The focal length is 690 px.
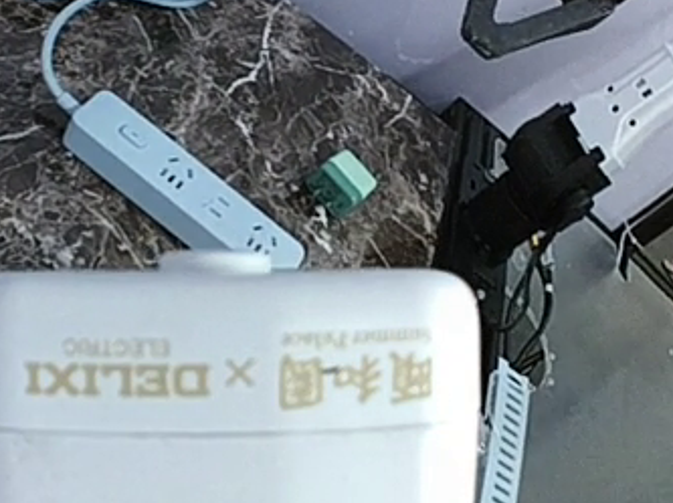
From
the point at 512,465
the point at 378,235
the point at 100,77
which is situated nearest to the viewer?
the point at 100,77

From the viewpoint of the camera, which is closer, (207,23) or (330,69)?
(207,23)

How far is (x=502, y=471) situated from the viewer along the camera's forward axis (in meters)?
0.510

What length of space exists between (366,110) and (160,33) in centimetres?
21.8

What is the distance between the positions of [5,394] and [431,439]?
0.042 metres

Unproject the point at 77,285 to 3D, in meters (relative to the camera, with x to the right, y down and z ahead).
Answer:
(-0.025, 0.004, 0.063)

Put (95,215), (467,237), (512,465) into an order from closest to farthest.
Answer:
(95,215)
(512,465)
(467,237)

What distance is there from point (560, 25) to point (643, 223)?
667mm

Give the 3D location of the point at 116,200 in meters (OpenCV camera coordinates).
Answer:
(-0.138, -0.031, 0.420)

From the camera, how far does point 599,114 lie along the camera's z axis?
53.6 centimetres

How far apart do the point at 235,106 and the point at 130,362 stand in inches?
19.73

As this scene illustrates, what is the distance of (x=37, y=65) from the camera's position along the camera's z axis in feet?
1.431

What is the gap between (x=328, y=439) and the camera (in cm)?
6.5

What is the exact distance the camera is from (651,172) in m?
0.808

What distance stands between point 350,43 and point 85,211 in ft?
1.549

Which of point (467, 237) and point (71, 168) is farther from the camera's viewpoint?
point (467, 237)

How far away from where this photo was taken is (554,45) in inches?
29.10

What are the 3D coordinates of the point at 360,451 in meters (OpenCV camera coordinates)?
(0.003, 0.019, 0.066)

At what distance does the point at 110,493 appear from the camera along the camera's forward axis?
0.199ft

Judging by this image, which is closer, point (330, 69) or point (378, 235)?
point (378, 235)

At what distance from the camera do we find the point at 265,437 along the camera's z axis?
6.4cm

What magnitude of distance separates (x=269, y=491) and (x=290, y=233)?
1.449 feet

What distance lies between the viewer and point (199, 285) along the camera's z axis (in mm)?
65
